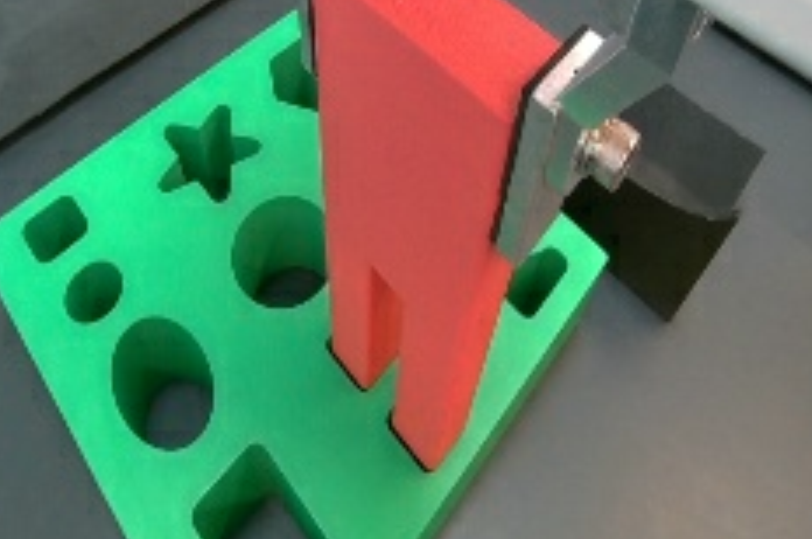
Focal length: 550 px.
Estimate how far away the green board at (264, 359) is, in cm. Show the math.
Physical size ≈ 23.8 cm
Edges: (42, 193), (454, 501)
Size in the image = √((454 - 42)² + (501 - 193)²) = 514 px
Depth = focal length × physical size / size in the image = 550 × 23.8 / 514 = 25.5 cm
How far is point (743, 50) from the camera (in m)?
0.445
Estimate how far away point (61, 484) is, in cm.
26.6
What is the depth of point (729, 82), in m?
0.426
